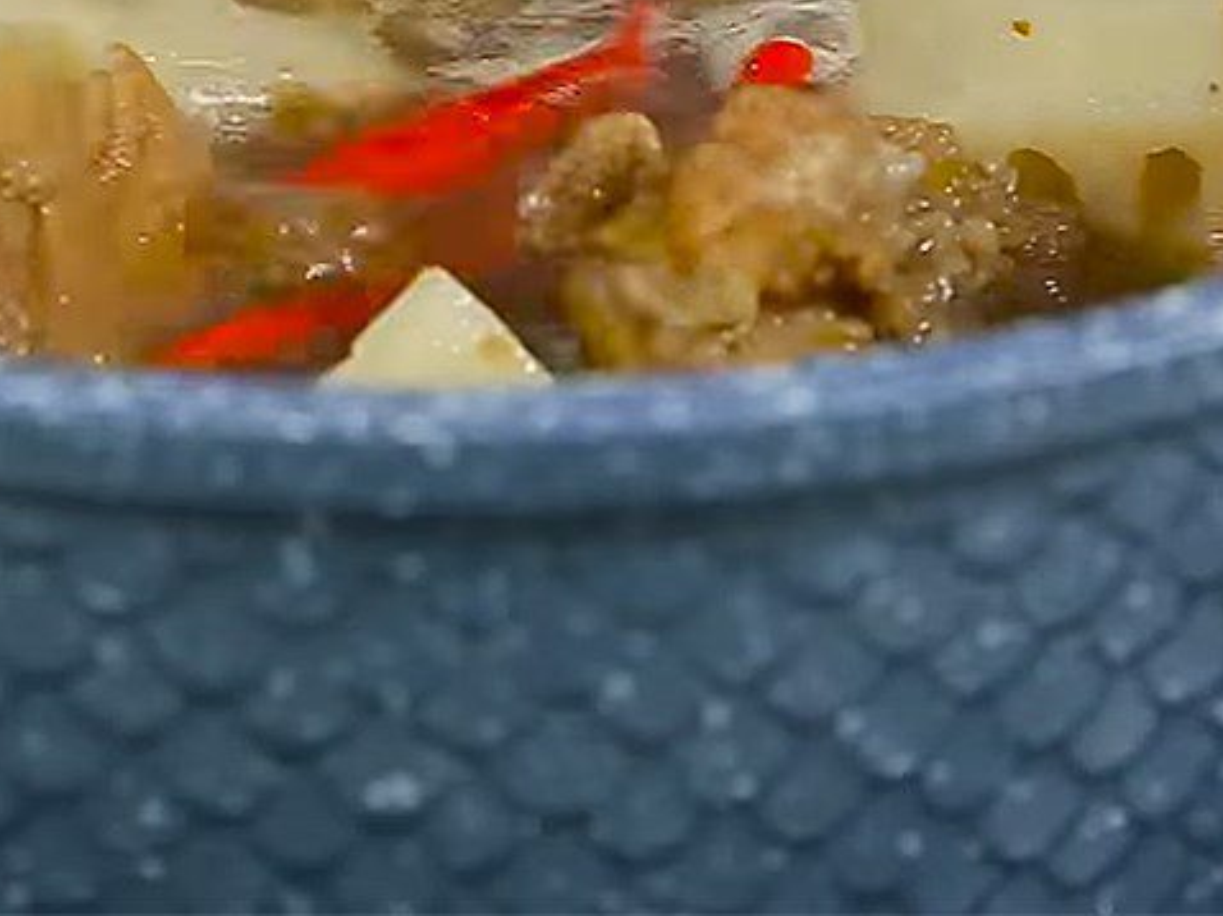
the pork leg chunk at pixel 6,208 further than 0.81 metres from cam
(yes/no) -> No
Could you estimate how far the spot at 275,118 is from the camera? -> Maybe 0.63 metres.
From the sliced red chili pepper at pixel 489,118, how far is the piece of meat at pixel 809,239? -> Estimated: 0.08 metres.
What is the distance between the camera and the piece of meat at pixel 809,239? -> Approximately 0.55 metres.
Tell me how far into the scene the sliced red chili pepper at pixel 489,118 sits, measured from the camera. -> 0.62 metres, roughly.
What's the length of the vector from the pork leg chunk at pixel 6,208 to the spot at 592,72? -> Close to 0.10 metres.
